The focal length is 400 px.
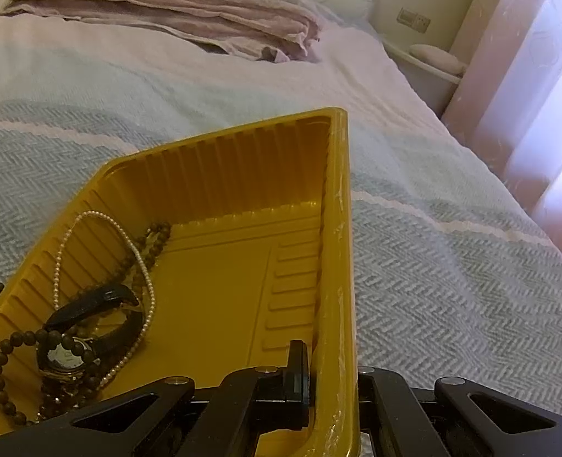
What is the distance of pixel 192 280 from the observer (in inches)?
10.14

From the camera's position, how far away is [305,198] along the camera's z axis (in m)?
0.30

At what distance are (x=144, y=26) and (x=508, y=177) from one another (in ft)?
4.10

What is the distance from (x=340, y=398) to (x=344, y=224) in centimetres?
7.3

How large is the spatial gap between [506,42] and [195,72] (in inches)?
54.29

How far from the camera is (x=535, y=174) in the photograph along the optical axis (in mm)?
1192

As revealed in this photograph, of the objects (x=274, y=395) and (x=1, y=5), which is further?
(x=1, y=5)

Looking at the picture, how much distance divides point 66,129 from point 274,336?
1.088 feet

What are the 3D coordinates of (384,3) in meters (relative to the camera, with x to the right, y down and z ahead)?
(0.484, -1.112, 1.770)

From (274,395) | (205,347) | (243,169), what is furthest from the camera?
(243,169)

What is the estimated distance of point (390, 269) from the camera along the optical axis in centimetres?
33.3

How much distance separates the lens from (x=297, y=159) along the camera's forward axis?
11.37 inches

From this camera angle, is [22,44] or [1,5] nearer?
[22,44]

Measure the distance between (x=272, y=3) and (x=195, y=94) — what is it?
1.181 ft

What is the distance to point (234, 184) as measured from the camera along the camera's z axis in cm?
30.7

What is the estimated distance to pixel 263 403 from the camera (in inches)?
3.23

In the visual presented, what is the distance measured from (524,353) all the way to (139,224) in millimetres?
341

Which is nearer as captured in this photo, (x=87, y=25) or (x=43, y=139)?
(x=43, y=139)

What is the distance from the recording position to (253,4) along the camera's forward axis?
762 millimetres

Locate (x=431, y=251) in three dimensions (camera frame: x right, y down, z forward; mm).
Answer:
(144, 21, 378)

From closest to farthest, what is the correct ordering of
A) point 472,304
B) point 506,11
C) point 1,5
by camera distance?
point 472,304 → point 1,5 → point 506,11

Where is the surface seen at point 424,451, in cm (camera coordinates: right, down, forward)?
(2.3, 3.6, 5.8)

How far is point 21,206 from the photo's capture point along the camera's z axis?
0.933 ft
